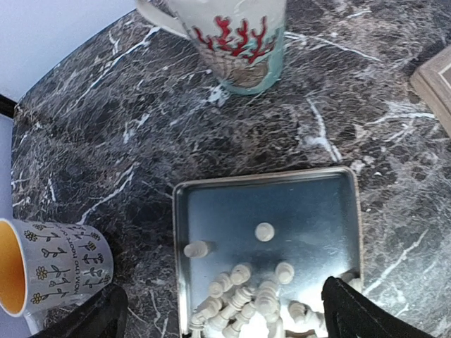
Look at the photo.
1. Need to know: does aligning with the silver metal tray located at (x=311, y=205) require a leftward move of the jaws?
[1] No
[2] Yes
[1] No
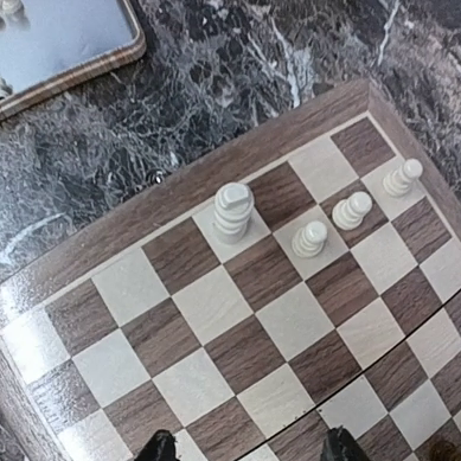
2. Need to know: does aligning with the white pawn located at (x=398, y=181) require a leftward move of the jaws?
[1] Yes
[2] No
[2] No
